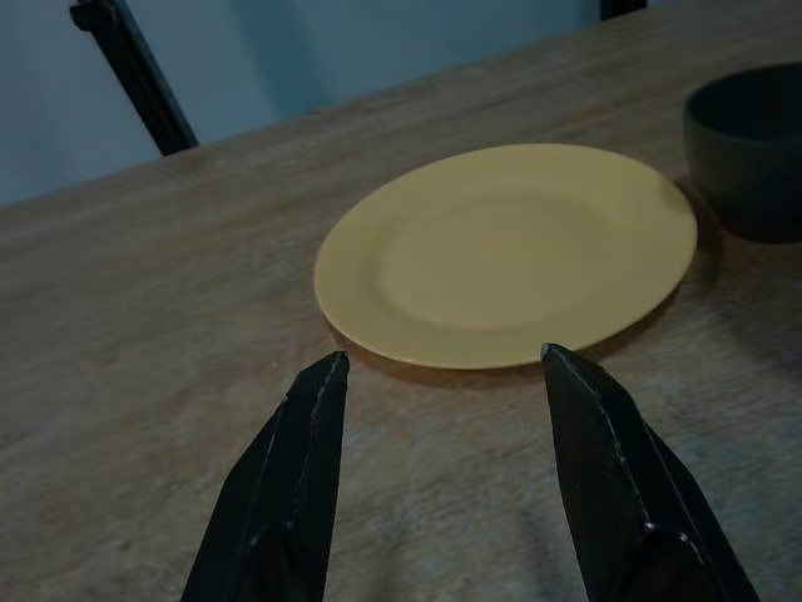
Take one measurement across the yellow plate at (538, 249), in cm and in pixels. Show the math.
Physical size ≈ 19.7 cm
Opposite edges: (315, 294), (695, 218)
Size in the image = √((695 - 315)² + (294 - 218)²) = 388 px
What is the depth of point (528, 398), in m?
0.209
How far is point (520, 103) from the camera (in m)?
0.451
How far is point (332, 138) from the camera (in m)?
0.495
